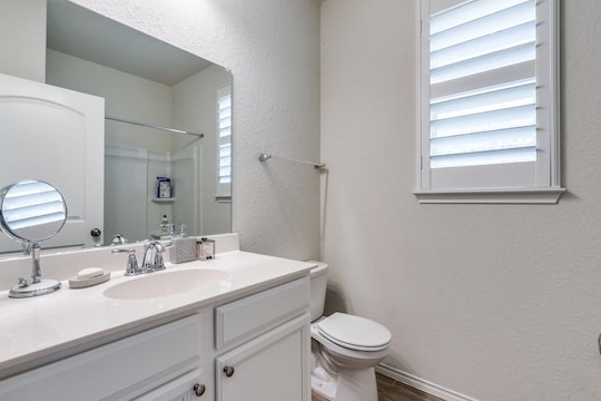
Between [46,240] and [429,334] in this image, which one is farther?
[429,334]

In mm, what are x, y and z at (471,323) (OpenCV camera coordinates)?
(887, 645, 1598)

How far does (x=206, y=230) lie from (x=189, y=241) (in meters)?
0.17

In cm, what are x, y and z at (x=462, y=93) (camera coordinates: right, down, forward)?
(84, -56, 158)

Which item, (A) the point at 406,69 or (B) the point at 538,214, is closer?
(B) the point at 538,214

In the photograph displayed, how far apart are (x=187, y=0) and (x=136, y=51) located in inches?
15.1

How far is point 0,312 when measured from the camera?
649 mm

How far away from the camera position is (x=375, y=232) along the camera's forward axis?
1899 millimetres

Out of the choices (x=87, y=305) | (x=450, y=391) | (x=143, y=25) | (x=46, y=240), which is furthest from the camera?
(x=450, y=391)

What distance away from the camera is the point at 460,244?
1.63m

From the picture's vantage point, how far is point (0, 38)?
2.66 ft

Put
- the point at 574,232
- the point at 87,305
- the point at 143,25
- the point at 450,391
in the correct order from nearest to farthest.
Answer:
the point at 87,305, the point at 143,25, the point at 574,232, the point at 450,391

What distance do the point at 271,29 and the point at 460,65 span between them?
3.54ft

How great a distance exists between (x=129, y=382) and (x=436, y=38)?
2.01 metres

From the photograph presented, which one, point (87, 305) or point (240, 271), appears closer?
point (87, 305)

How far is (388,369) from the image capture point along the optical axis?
183 centimetres

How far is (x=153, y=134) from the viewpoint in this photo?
1199mm

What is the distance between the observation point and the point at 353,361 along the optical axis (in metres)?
1.45

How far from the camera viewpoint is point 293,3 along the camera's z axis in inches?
75.0

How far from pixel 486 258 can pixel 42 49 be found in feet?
6.85

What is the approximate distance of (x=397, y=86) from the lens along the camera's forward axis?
5.88ft

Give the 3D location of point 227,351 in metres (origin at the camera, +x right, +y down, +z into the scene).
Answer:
(-0.22, 0.45, 0.85)

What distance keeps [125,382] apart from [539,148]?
5.85 feet
